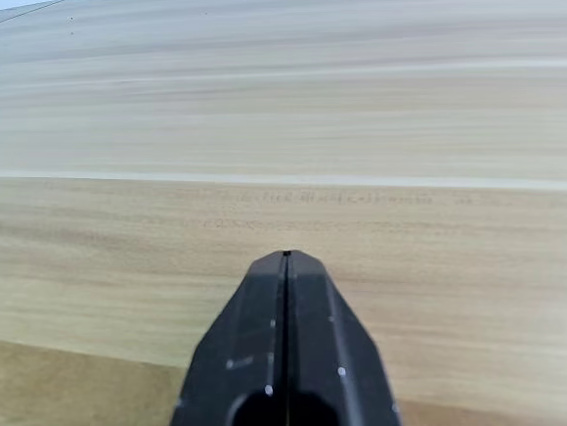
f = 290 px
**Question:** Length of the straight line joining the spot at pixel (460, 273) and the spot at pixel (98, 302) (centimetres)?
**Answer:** 13.0 centimetres

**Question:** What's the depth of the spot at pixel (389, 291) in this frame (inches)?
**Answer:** 4.0 inches

